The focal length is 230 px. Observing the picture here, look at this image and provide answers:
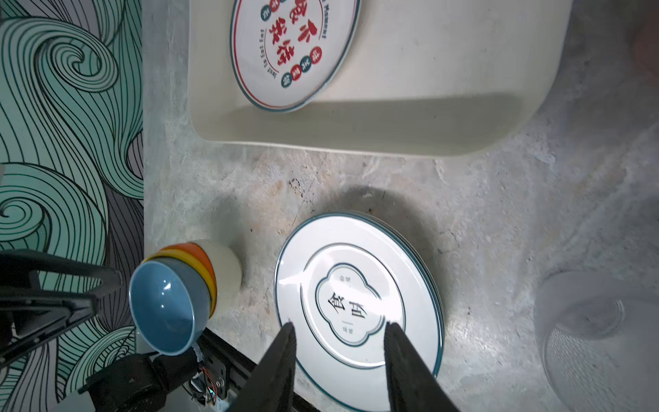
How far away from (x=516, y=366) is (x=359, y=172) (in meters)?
0.222

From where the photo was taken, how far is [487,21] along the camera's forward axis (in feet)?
0.638

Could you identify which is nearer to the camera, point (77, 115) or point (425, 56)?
point (425, 56)

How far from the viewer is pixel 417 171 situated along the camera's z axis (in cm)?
23.4

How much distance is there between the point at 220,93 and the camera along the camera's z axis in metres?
0.322

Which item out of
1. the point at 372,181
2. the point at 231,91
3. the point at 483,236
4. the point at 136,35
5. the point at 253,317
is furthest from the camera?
the point at 136,35

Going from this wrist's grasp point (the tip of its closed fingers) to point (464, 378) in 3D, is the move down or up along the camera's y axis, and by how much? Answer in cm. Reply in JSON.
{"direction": "down", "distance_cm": 10.9}

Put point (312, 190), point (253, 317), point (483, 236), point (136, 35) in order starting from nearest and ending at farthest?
point (483, 236)
point (312, 190)
point (253, 317)
point (136, 35)

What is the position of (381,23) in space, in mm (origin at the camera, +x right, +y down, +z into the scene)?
(44, -173, 238)

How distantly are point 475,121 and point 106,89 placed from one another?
0.732m

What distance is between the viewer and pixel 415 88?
22.6 centimetres

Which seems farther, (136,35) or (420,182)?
(136,35)

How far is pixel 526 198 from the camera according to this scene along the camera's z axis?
191mm

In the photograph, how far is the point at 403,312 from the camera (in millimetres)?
232

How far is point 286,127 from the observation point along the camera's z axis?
0.311 meters

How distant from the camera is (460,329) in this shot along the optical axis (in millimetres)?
223

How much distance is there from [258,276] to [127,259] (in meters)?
0.479

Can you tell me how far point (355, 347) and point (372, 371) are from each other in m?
0.028

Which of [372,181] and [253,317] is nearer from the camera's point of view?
[372,181]

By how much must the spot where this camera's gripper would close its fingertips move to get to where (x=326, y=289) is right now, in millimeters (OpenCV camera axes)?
(-13, 48, 186)

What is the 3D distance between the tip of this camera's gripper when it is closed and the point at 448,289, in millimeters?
173

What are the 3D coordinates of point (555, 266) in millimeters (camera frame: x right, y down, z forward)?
(172, 47, 184)

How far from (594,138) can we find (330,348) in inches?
12.28

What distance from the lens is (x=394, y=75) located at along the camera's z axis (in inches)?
9.24

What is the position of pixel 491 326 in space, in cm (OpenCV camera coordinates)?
(13.8, 10.4, 20.9)

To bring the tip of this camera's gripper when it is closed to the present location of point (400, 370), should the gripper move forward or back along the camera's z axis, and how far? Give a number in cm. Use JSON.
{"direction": "back", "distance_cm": 2.3}

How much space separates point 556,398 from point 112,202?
823 mm
